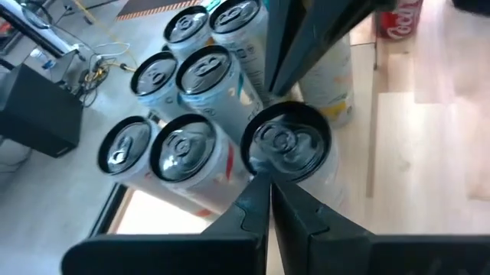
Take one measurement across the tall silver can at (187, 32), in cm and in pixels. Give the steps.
True size ~ 4.8 cm
Endpoints: (166, 44), (207, 21)
Size in the image = sqrt((207 - 166)**2 + (44 - 21)**2) = 47 px
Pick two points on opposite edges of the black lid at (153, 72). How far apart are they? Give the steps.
True size ~ 5.1 cm
Endpoints: (134, 93), (172, 54)
Size in the image = sqrt((172 - 134)**2 + (93 - 54)**2) = 54 px
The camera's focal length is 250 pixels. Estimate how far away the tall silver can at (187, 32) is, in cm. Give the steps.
Depth = focal length * true size / size in the image = 250 * 4.8 / 47 = 25.5 cm
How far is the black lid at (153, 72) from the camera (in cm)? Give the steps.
Depth = focal length * true size / size in the image = 250 * 5.1 / 54 = 23.6 cm
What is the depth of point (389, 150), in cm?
30.9
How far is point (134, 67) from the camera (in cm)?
240.4
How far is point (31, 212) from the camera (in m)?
1.945
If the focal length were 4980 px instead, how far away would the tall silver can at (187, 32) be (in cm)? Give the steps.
Depth = focal length * true size / size in the image = 4980 * 4.8 / 47 = 508.6 cm
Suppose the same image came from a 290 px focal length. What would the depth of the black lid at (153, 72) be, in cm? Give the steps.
Depth = focal length * true size / size in the image = 290 * 5.1 / 54 = 27.4 cm
